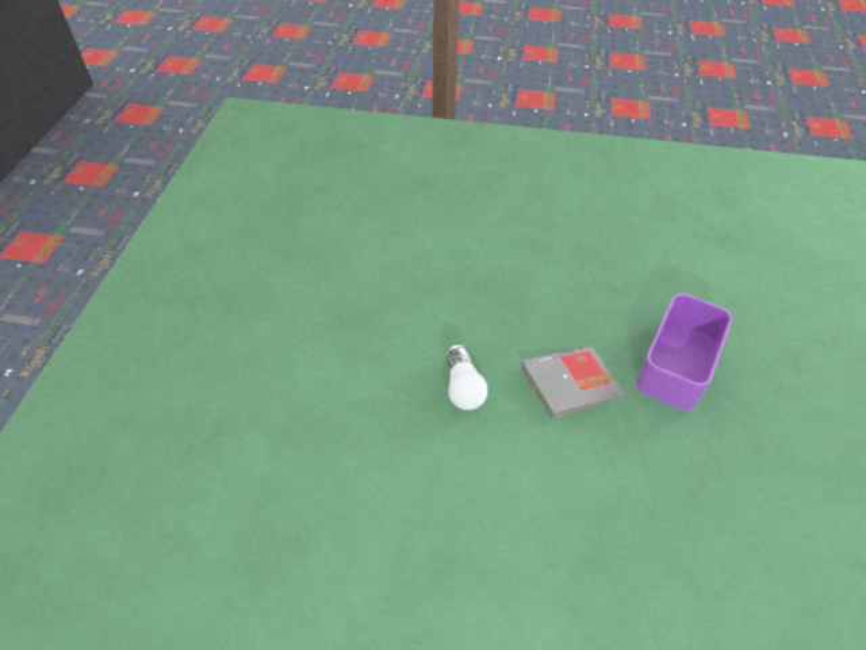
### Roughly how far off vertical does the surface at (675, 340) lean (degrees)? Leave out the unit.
90

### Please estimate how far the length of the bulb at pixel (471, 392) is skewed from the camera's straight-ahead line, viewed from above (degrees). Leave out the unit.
13

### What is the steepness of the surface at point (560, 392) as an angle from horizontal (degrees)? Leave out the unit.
9

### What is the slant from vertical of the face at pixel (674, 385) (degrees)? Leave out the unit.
1

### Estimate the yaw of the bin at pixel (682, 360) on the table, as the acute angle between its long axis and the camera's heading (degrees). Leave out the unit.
29

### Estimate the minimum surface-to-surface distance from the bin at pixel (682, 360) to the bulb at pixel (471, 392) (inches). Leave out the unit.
4

